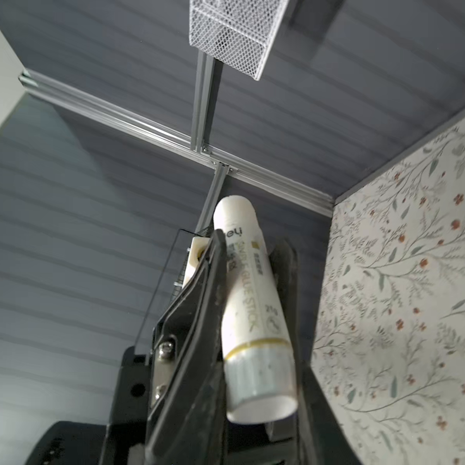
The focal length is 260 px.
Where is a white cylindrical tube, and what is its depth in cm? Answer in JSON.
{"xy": [256, 344], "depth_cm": 8.4}
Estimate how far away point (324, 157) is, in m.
0.711
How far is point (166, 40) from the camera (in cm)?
51.7
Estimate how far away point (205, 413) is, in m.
0.072
